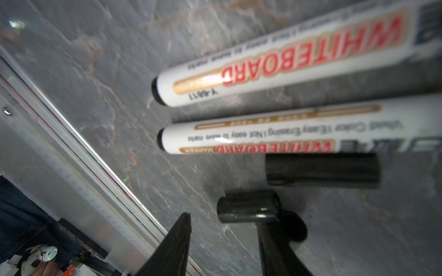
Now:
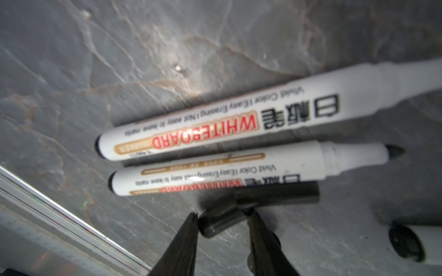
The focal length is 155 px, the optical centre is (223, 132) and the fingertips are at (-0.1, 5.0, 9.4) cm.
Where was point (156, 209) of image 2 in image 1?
[196, 180]
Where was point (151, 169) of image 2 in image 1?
[207, 124]
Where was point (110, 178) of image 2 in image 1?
[159, 134]
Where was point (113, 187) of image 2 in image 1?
[162, 142]
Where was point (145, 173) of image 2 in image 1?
[199, 128]
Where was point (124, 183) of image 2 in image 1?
[174, 138]
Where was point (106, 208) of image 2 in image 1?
[146, 172]
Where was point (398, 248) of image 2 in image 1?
out of view
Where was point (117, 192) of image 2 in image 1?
[166, 149]
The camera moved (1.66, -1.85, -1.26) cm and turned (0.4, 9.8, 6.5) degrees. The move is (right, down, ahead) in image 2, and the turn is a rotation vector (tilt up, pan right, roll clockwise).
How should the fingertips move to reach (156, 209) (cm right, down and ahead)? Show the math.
Same point in image 1: (196, 180)
Lens distortion: small
With the camera's turn undone = (196, 180) rotated by (-0.4, -9.8, -6.5) degrees = (174, 188)
Shift in y = 188 - 209 = -21 px
Pixels from centre = 188 - 132 = 56 px
Depth = (focal length · move down - pixels from centre · move ahead) / shift = (155 · (-1.85) - 56 · (-1.26)) / (-21) = (-286.75 - (-70.56)) / (-21) = -216.19 / (-21) = 10.3 cm
Right of the camera ≈ -4.5 cm
Down from the camera ≈ 4.8 cm
Offset = (right, down, depth) - fingertips = (-4.5, 4.8, 10.3) - (-0.1, 5.0, 9.4) = (-4.4, -0.2, 0.9) cm
Between the fingers? maybe
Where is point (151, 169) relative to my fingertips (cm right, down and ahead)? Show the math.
Same point in image 1: (207, 124)
Lens distortion: small
With the camera's turn undone = (207, 124) rotated by (-0.4, -9.8, -6.5) degrees = (179, 128)
Shift in y = 128 - 169 = -41 px
Pixels from centre = 128 - 132 = -4 px
Depth = (focal length · move down - pixels from centre · move ahead) / shift = (155 · (-1.85) - (-4) · (-1.26)) / (-41) = (-286.75 - 5.04) / (-41) = -291.79 / (-41) = 7.1 cm
Right of the camera = (x - centre x) · depth / focal length = (151 - 223) · 7.1 / 155 = -3.3 cm
Down from the camera = (y - centre y) · depth / focal length = (169 - 132) · 7.1 / 155 = 1.7 cm
Offset = (right, down, depth) - fingertips = (-3.3, 1.7, 7.1) - (-0.1, 5.0, 9.4) = (-3.2, -3.3, -2.3) cm
Between the fingers? no
